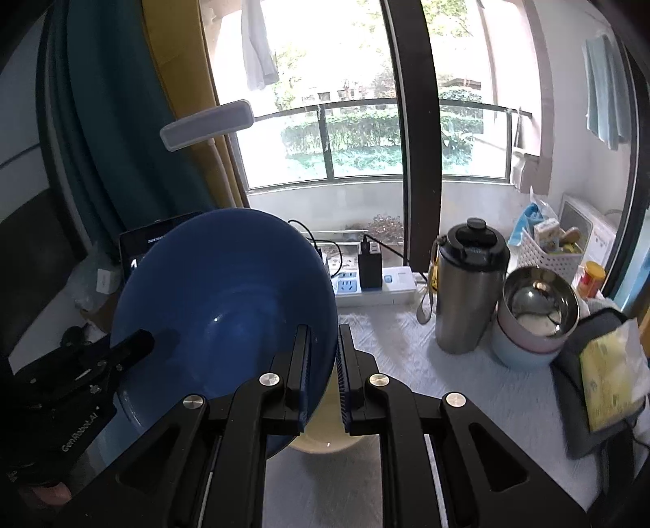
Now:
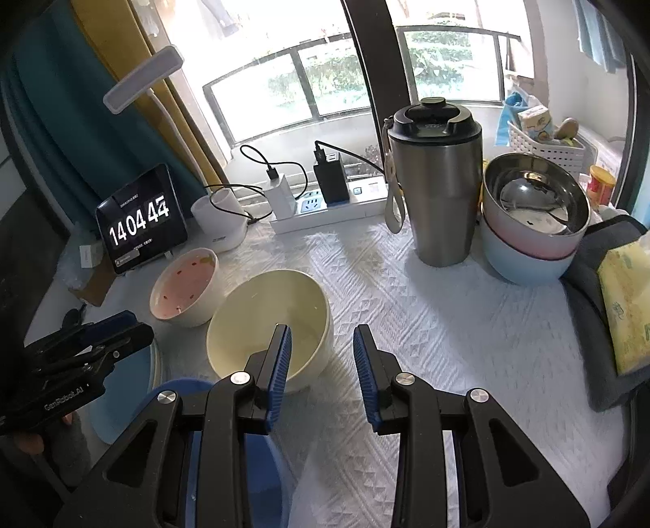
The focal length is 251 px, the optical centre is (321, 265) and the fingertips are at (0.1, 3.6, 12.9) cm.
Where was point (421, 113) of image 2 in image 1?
[467, 235]
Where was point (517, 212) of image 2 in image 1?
[523, 317]
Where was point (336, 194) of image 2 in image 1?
[371, 282]
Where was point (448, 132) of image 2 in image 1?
[487, 261]
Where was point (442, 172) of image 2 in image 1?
[475, 291]
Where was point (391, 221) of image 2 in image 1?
[420, 315]
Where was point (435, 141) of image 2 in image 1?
[477, 268]
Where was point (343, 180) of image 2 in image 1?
[380, 271]
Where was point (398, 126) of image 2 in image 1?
[449, 247]
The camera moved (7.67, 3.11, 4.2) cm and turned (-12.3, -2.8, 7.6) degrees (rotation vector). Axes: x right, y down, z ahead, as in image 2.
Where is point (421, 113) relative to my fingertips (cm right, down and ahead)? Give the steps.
In image 1: (467, 235)
Lens distortion: too large to triangulate
Depth by eye ≈ 18.0 cm
Right of the camera ≈ 8.8 cm
Down from the camera ≈ -13.5 cm
Offset = (right, down, depth) - fingertips = (8.8, -13.5, 18.0) - (0.1, 3.6, 12.9) = (8.7, -17.1, 5.1) cm
Between the fingers? no
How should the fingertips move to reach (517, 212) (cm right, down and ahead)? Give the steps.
In image 1: (523, 317)
Lens distortion: too large to triangulate
Depth by eye ≈ 19.0 cm
Right of the camera ≈ 19.6 cm
Down from the camera ≈ -5.3 cm
Offset = (right, down, depth) - fingertips = (19.6, -5.3, 19.0) - (0.1, 3.6, 12.9) = (19.5, -8.9, 6.1) cm
Between the fingers? no
